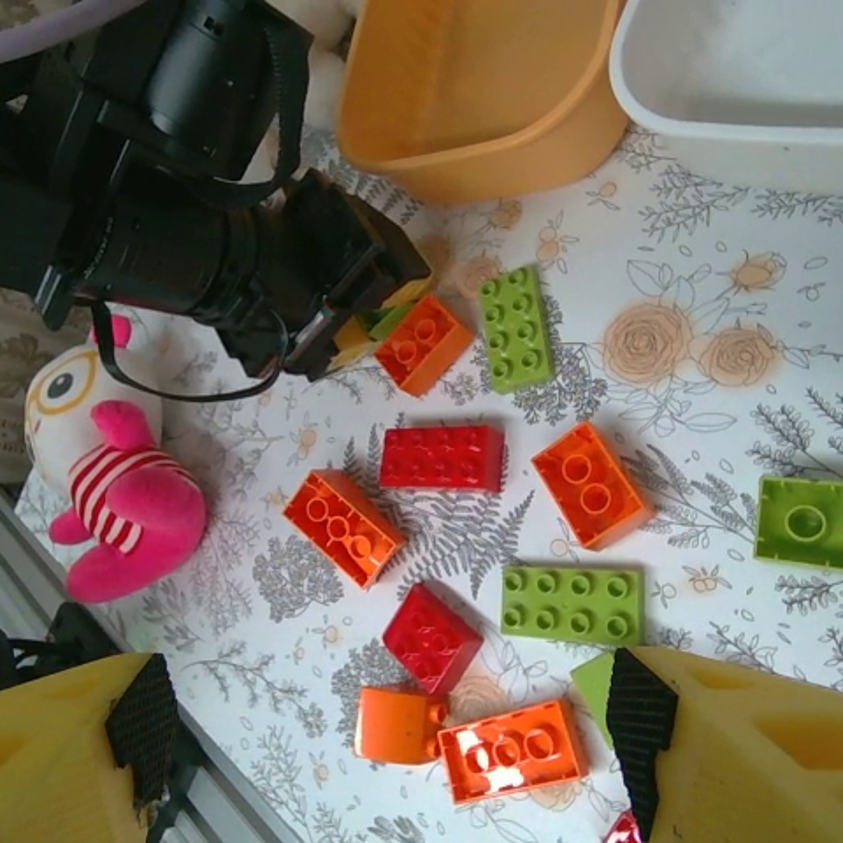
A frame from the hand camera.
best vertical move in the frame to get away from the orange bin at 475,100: down
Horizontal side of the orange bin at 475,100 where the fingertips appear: left
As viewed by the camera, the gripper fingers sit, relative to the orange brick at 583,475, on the left.
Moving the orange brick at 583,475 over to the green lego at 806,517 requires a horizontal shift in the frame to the right.
